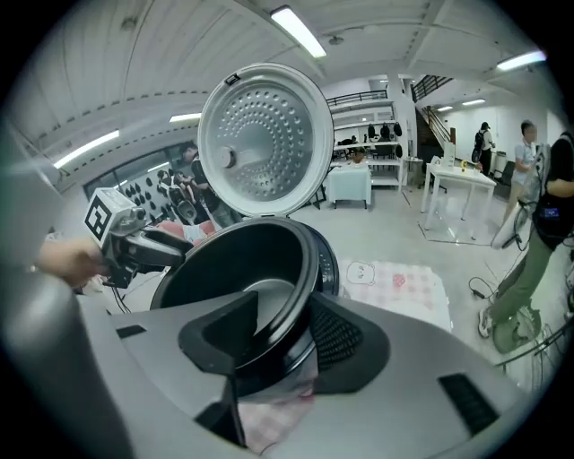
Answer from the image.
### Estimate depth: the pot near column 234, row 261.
roughly 25 centimeters

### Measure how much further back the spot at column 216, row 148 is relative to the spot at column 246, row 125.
roughly 4 centimeters

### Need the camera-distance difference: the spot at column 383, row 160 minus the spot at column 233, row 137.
roughly 208 centimeters

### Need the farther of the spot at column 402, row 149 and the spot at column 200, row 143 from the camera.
the spot at column 402, row 149

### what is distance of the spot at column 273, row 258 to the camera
roughly 23 centimeters

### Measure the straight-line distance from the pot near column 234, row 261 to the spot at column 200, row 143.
roughly 26 centimeters

